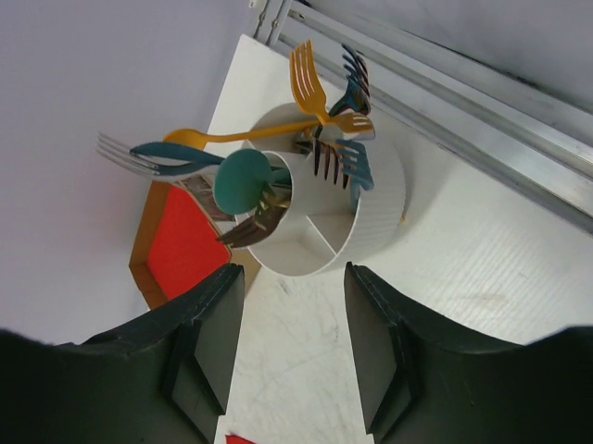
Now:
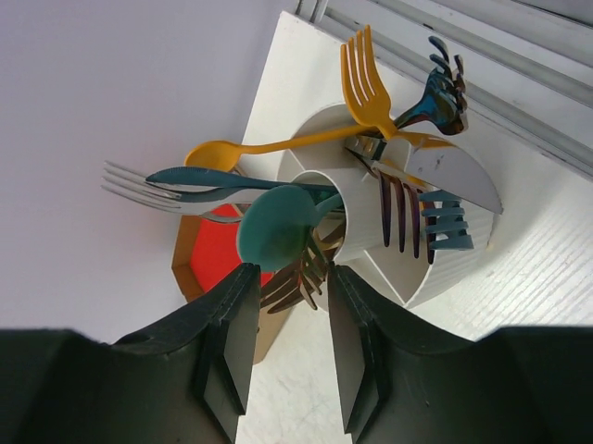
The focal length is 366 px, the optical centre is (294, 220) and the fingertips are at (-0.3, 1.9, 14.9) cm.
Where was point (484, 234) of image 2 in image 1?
[397, 206]
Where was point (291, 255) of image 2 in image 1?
[250, 200]
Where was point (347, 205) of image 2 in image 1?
[294, 178]
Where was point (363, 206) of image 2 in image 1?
[306, 178]
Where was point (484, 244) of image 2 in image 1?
[398, 215]
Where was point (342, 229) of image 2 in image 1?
[289, 196]
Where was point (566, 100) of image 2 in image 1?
[456, 110]
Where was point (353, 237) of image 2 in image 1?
[297, 202]
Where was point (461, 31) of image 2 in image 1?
[384, 58]
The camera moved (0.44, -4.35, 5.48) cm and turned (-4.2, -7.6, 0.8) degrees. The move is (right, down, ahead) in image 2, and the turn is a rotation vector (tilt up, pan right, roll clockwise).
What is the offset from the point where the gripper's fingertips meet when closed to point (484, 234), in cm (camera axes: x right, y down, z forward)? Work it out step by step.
In image 1: (397, 206)
Lens distortion: small
With the camera's turn undone = (397, 206) rotated by (4.2, 7.6, -0.8) degrees = (452, 176)
Disparity in y = 176 - 234 = -58 px
Pixels from centre = 176 - 220 = -44 px
Depth = (focal length * move down - pixels from centre * move ahead) / disparity = (366 * (-4.35) - (-44) * 5.48) / (-58) = (-1592.1 - (-241.12)) / (-58) = -1350.98 / (-58) = 23.3 cm
Right of the camera = (x - centre x) * depth / focal length = (484 - 294) * 23.3 / 366 = 12.1 cm
Down from the camera = (y - centre y) * depth / focal length = (234 - 220) * 23.3 / 366 = 0.9 cm
From the fingertips = (right, down, depth) - fingertips = (12.1, 0.9, 23.3) - (-0.3, 1.9, 14.9) = (12.4, -1.0, 8.4) cm
Would the fingertips close on that exact spot? no
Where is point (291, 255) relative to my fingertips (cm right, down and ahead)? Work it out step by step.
In image 1: (250, 200)
Lens distortion: small
With the camera's turn undone = (250, 200) rotated by (4.2, 7.6, -0.8) degrees = (298, 173)
Disparity in y = 173 - 255 = -82 px
Pixels from centre = 173 - 220 = -47 px
Depth = (focal length * move down - pixels from centre * move ahead) / disparity = (366 * (-4.35) - (-47) * 5.48) / (-82) = (-1592.1 - (-257.56)) / (-82) = -1334.54 / (-82) = 16.3 cm
Right of the camera = (x - centre x) * depth / focal length = (291 - 294) * 16.3 / 366 = -0.1 cm
Down from the camera = (y - centre y) * depth / focal length = (255 - 220) * 16.3 / 366 = 1.6 cm
From the fingertips = (right, down, depth) - fingertips = (-0.1, 1.6, 16.3) - (-0.3, 1.9, 14.9) = (0.2, -0.3, 1.4) cm
Would the fingertips close on that exact spot? maybe
